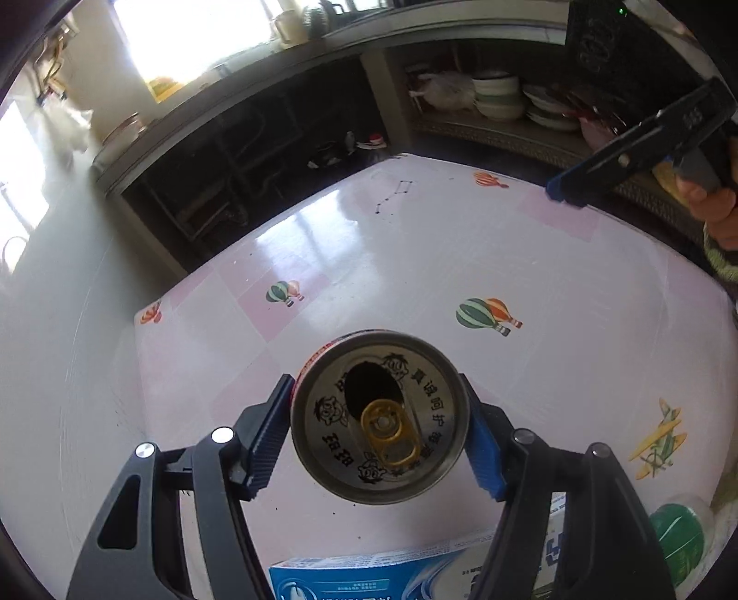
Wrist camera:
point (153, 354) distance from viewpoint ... 0.321 metres
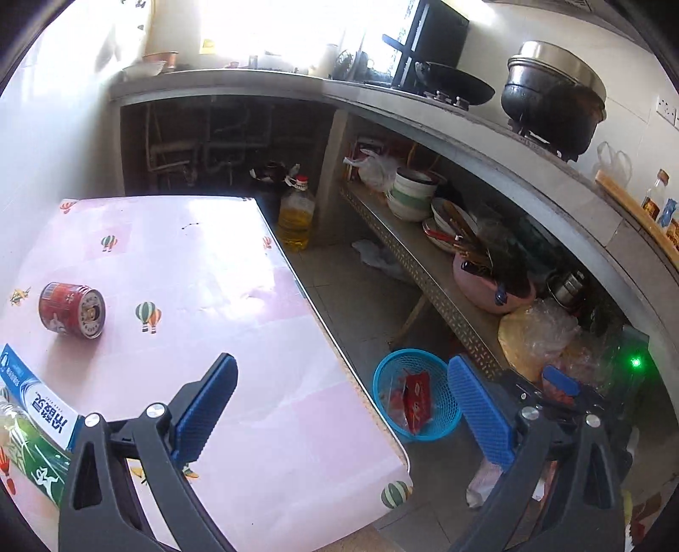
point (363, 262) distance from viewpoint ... 1.239 metres
